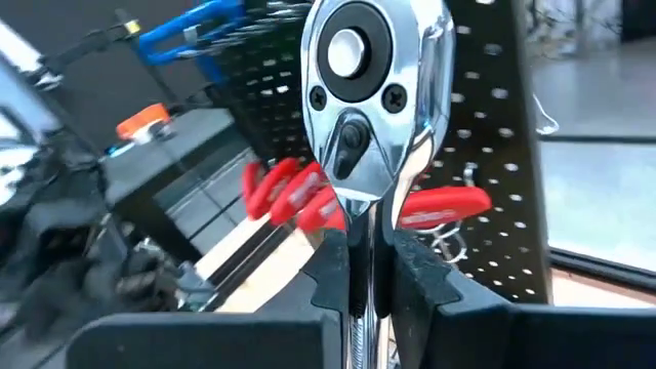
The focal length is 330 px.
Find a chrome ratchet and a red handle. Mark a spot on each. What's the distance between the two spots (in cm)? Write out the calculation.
Chrome ratchet: pixel (379, 42), depth ≈ 8.1 cm
Red handle: pixel (277, 179), depth ≈ 30.0 cm
Gap across the image ≈ 6.9 cm
Depth gap = 30.0 − 8.1 = 21.9 cm
Straight-line distance = √(gap across the image² + depth gap²) = √(6.9² + 21.9²) = 23.0 cm
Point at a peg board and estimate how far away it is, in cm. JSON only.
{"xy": [490, 139], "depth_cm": 20.0}
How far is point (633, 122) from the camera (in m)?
1.663
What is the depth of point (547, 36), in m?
2.860
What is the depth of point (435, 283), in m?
0.067
